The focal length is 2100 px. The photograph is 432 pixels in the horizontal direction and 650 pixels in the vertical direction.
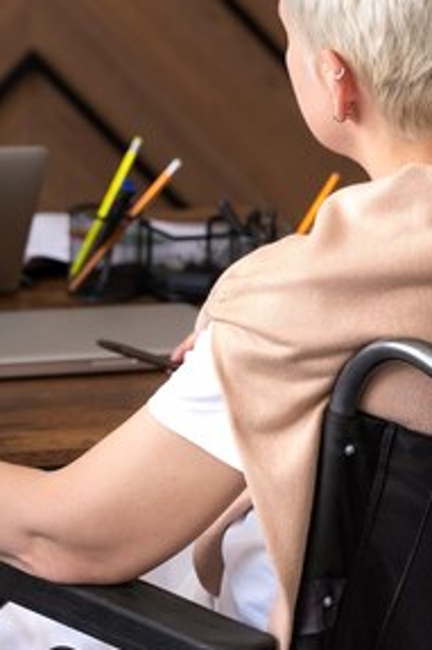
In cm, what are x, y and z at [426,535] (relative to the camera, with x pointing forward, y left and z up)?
(148, -15, -15)

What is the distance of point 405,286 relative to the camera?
1.48 m

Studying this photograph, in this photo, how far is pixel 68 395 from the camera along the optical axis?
6.85ft

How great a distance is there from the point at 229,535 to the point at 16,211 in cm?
78

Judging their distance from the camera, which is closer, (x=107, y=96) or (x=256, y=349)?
(x=256, y=349)

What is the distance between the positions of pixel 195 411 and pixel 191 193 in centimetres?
285

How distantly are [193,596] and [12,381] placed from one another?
32cm

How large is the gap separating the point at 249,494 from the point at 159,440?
85 mm

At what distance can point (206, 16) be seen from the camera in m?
4.29

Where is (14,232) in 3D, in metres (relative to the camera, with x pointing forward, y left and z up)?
(2.44, 0.23, 0.11)

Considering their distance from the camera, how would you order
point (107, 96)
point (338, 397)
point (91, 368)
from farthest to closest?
point (107, 96)
point (91, 368)
point (338, 397)

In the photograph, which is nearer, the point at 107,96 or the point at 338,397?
the point at 338,397

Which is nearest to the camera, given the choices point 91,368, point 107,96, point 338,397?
point 338,397

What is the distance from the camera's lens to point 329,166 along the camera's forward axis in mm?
4438

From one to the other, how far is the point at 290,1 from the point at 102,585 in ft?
1.54

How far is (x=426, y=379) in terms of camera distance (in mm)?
1469

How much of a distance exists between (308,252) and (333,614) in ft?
0.85

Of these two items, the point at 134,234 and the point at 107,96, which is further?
the point at 107,96

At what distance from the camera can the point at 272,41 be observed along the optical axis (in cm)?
433

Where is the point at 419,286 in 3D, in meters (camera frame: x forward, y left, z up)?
(1.48, -0.14, 0.03)

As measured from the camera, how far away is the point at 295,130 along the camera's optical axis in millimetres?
4384

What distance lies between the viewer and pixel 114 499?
1571mm

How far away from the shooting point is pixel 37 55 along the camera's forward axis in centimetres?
424
